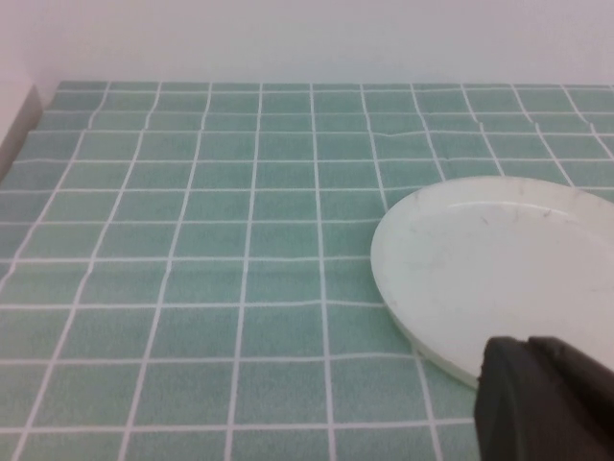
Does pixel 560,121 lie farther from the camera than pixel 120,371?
Yep.
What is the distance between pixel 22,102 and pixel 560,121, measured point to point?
45.9 centimetres.
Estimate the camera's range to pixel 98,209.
39.6 centimetres.
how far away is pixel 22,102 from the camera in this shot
51.4 centimetres.
